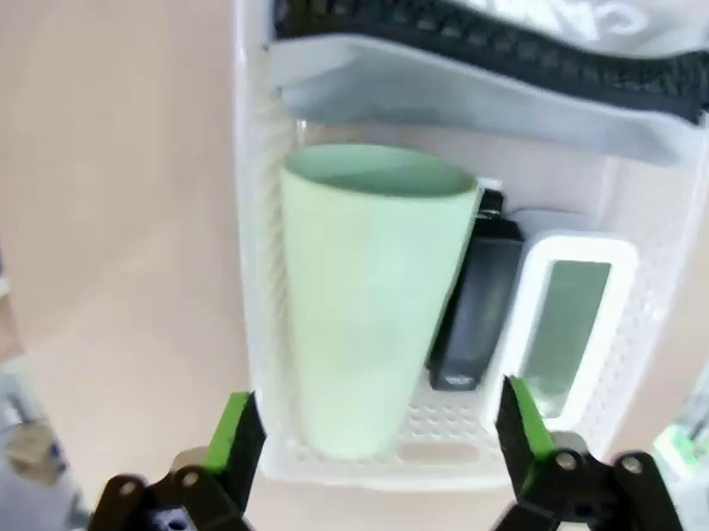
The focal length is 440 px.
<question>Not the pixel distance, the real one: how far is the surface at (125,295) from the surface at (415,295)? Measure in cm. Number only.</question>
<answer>21.1</answer>
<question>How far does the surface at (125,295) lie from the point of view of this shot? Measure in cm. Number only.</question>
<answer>27.8</answer>
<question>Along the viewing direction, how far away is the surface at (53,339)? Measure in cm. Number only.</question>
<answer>29.6</answer>
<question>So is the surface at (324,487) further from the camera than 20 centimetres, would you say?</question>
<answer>Yes</answer>
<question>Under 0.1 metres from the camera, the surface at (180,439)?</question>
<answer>No</answer>
